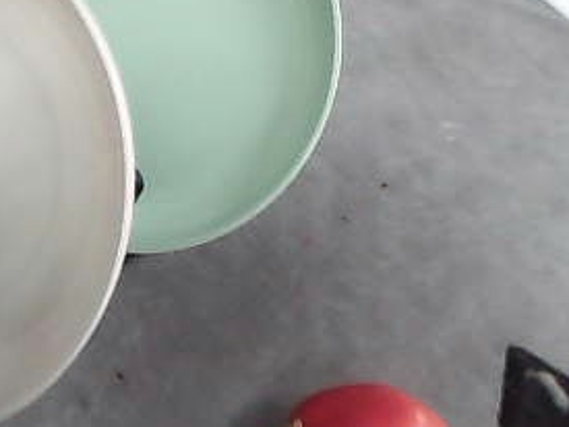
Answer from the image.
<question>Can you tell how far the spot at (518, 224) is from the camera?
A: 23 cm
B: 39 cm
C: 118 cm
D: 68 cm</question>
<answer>D: 68 cm</answer>
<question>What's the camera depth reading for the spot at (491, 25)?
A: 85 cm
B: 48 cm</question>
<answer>A: 85 cm</answer>
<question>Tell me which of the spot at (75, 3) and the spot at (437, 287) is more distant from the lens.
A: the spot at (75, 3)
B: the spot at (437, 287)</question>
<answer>B: the spot at (437, 287)</answer>
